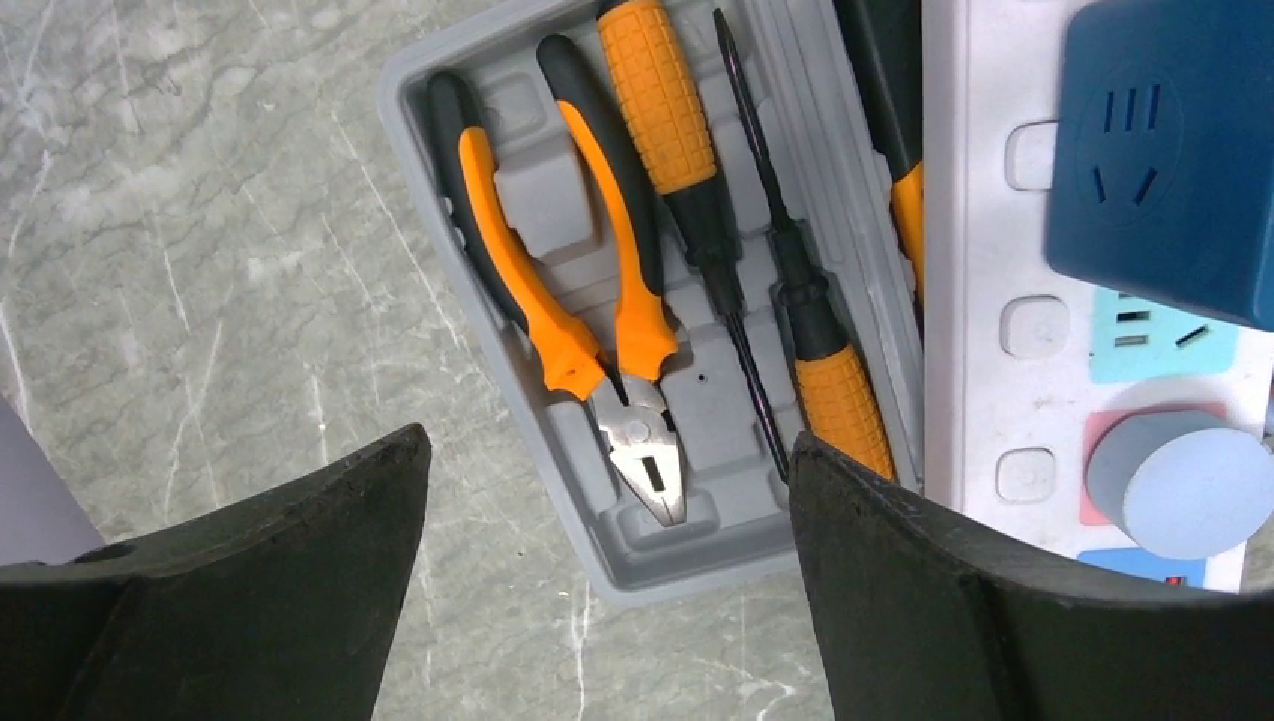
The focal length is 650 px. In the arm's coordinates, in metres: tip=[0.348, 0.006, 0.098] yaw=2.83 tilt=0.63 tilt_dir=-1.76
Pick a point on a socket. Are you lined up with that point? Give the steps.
Socket: pixel (1156, 341)
Going straight down, the gripper lands at: (634, 367)
Gap right in the image ≈ 0.135 m
Gap up in the image ≈ 0.020 m
Image right, in the arm's axes = (cos(yaw), sin(yaw)) = (cos(2.83), sin(2.83)) = (-0.952, 0.307)
Image up, in the arm's axes = (-sin(yaw), cos(yaw)) = (-0.307, -0.952)
Move = gap right × image right + gap up × image up = 0.135 × (-0.952, 0.307) + 0.020 × (-0.307, -0.952) = (-0.135, 0.022) m
Goal = tip + move = (0.348, 0.006) + (-0.135, 0.022) = (0.213, 0.028) m
Length of the move = √((-0.135)² + 0.022²) = 0.137 m
Lined up (within 0.02 m)? 0.137 ≥ 0.02, so no
